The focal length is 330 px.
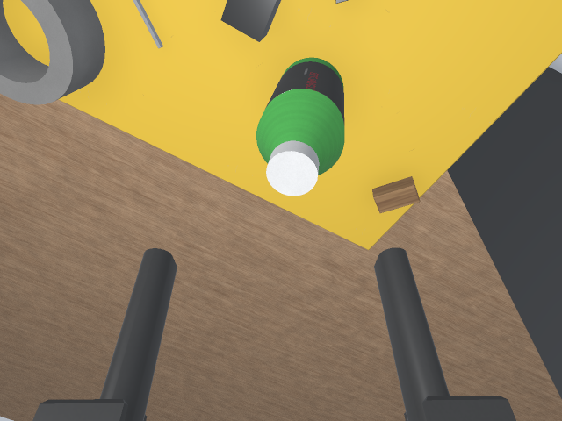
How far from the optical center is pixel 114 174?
1.25 metres

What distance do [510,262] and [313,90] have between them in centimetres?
51.4

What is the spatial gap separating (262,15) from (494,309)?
5.112 ft

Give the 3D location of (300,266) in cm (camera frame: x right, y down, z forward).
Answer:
(8.3, 23.5, 140.0)

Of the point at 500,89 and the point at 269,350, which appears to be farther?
the point at 269,350

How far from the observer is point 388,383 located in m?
1.86

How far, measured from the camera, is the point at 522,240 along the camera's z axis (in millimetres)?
548

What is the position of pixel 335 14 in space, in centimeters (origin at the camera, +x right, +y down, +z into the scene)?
(4.4, -15.9, 27.0)

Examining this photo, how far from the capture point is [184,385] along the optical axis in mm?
2260

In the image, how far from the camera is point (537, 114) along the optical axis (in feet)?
2.10

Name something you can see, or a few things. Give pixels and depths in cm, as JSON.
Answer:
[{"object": "block", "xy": [250, 16], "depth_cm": 25.0}, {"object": "bottle", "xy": [302, 126], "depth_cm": 20.0}]

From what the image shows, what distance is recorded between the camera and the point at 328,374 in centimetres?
190.1

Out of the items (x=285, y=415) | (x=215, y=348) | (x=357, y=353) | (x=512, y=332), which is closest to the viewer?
(x=512, y=332)

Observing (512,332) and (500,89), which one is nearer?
(500,89)

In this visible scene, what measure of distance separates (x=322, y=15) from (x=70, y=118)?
1.15 m

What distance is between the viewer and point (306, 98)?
209 millimetres

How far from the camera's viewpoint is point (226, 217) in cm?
129.5

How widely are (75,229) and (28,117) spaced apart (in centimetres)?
51.6
